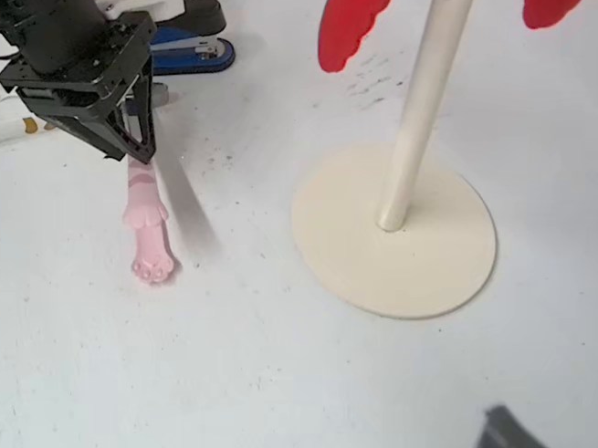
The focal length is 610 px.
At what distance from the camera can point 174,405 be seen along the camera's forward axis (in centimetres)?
40.1

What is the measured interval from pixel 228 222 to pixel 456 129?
0.204m

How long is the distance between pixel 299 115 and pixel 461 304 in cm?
18.8

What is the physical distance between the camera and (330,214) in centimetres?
48.6

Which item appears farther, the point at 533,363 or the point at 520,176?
the point at 520,176

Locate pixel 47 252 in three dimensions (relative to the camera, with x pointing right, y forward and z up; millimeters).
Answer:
(-192, 450, -22)

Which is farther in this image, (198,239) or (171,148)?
(171,148)

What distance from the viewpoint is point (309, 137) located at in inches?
20.86

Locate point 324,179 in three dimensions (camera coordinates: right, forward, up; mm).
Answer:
(16, 505, 35)

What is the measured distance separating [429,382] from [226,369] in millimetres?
122

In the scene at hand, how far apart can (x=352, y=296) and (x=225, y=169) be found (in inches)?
5.35

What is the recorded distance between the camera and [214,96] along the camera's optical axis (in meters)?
0.548

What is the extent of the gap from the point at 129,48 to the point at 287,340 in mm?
205

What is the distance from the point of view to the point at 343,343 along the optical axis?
0.434 m

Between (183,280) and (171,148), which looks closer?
(183,280)

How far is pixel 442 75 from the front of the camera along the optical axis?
35.5 cm

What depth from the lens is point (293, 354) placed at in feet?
1.400

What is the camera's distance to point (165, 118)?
0.530m

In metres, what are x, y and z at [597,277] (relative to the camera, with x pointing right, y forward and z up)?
(0.187, 0.476, -0.026)

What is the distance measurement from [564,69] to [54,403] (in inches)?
19.26

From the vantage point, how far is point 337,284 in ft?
1.493
